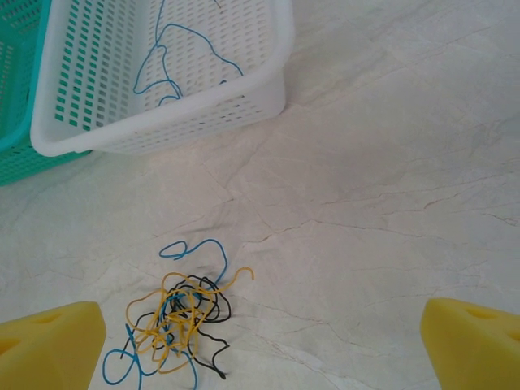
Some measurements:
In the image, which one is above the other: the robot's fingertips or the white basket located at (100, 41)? the white basket located at (100, 41)
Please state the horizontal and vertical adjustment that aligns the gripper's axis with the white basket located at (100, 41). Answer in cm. 19.6 cm to the left / 7.2 cm up
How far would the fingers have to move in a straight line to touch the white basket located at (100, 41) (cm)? 42.3 cm
